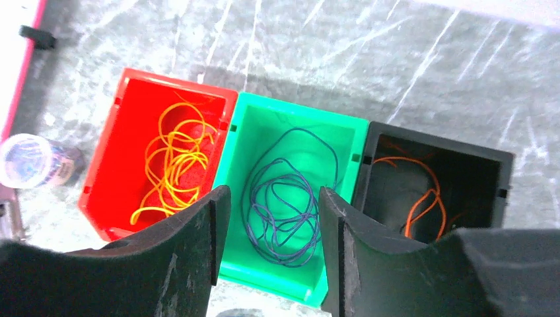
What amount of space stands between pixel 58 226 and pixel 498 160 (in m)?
0.476

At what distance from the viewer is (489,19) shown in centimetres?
33.2

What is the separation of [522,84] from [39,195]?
591 mm

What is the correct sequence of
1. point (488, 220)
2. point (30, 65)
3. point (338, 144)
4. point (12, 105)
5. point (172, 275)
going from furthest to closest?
point (30, 65) → point (12, 105) → point (338, 144) → point (488, 220) → point (172, 275)

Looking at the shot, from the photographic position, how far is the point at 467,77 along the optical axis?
0.325 m

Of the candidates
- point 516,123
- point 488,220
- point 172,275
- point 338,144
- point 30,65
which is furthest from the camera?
point 30,65

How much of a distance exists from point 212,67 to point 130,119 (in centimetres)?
12.0

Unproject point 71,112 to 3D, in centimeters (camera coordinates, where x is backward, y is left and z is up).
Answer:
(-36.8, 27.7, 5.8)

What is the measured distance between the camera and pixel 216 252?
11.7 cm

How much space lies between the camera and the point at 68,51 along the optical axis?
382mm

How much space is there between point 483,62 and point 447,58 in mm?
40

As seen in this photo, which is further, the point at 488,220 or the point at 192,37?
the point at 192,37

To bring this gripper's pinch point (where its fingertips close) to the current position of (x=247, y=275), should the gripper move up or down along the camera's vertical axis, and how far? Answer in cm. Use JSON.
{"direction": "down", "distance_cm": 9.5}

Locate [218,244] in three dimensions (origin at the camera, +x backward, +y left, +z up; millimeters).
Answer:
(-120, 28, -37)

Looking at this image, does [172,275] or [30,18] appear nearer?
[172,275]

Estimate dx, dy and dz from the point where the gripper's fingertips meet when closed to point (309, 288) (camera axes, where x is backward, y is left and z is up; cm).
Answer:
(-11.9, -2.8, -10.5)

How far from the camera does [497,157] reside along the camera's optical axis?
9.23 inches

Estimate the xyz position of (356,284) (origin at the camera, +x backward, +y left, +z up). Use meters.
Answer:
(-0.070, -0.018, -0.031)

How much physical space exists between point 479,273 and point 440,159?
27.4 cm

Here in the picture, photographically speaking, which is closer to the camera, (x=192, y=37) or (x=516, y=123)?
(x=516, y=123)

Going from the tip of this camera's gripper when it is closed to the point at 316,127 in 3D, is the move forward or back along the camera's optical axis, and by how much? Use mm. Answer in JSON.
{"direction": "forward", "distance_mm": 127}

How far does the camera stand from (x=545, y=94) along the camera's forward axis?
0.314m

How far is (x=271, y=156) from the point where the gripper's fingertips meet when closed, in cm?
18.3

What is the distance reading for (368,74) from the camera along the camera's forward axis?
0.337 m

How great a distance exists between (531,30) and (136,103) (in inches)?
17.56

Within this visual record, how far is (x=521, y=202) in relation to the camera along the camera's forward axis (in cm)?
30.1

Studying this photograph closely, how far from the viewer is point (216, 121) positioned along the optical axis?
329 mm
